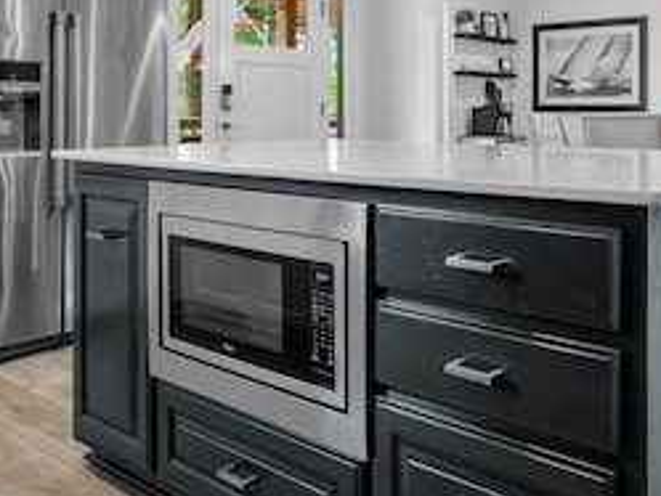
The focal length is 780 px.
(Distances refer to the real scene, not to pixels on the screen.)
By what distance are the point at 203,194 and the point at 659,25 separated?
5.72 meters

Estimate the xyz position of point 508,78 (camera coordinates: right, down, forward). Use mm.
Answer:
(1695, -1614, 7098)

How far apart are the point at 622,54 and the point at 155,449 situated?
581cm

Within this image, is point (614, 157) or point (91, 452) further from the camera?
point (91, 452)

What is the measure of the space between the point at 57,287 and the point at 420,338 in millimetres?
2480

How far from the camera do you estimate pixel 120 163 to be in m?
2.07

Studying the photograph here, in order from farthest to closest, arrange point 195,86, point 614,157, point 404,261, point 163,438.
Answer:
point 195,86
point 163,438
point 614,157
point 404,261

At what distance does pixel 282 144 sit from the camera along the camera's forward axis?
2498mm

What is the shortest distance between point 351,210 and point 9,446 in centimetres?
160

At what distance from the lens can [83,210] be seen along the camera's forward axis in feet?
7.48

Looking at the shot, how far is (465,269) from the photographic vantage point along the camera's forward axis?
50.7 inches

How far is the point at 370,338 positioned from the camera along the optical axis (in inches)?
58.9

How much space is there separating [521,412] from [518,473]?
0.32 ft

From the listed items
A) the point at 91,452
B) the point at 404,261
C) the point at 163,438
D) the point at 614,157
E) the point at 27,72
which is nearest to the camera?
the point at 404,261

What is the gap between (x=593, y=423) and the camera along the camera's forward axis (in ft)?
3.78

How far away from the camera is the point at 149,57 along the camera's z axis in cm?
367

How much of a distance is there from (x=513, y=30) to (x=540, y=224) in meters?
6.53

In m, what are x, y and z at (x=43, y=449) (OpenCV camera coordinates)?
(-0.82, 0.58, 2.54)

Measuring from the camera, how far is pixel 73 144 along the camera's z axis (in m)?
3.45

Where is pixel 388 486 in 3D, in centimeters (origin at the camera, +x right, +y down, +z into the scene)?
(12, 43, 150)

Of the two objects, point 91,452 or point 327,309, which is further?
point 91,452

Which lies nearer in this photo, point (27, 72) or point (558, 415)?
point (558, 415)

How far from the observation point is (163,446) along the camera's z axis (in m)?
2.08
